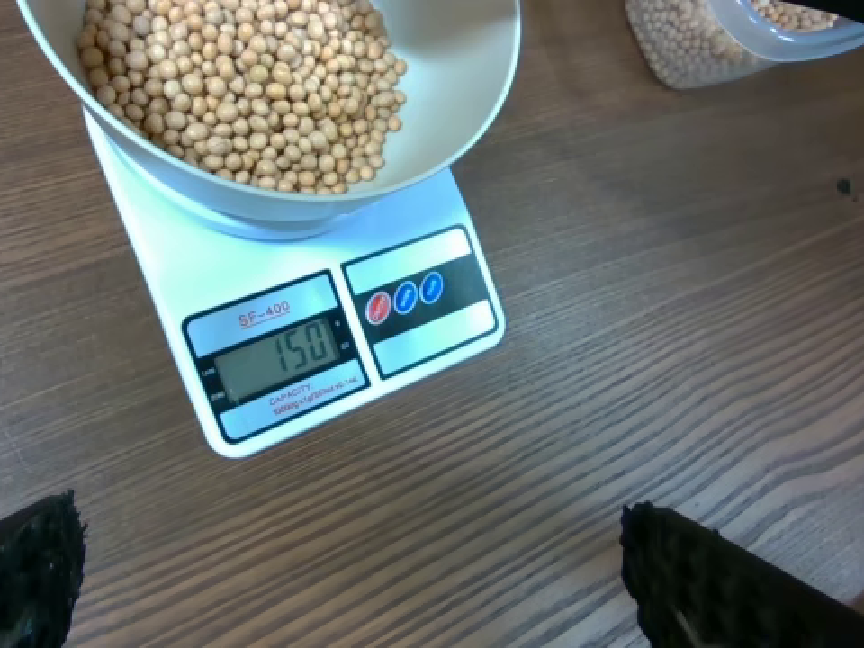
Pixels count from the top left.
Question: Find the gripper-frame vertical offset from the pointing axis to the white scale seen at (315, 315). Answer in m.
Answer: 0.037 down

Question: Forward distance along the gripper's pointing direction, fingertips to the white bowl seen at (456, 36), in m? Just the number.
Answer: 0.197

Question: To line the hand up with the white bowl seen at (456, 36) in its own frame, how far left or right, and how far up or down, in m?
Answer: 0.037 to the right / 0.074 up

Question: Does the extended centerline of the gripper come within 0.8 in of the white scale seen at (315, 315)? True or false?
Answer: False.

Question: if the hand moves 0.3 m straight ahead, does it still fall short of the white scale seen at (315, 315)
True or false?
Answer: False.

